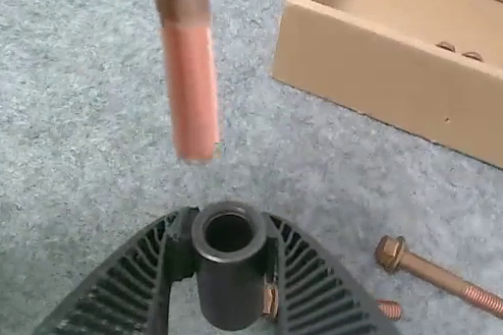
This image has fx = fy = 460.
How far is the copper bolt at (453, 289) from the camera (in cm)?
23.8
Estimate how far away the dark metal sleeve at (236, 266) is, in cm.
11.7
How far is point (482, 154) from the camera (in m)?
0.294
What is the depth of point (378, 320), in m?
0.085
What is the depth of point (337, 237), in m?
0.258
